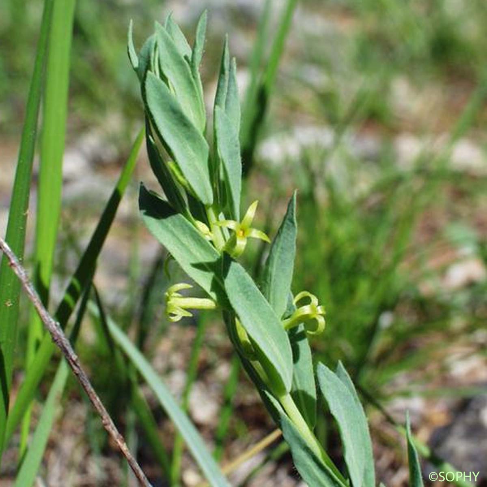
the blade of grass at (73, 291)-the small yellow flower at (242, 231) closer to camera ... small yellow flower
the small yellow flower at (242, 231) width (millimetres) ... 11
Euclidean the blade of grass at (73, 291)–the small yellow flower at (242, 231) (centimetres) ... 7.6
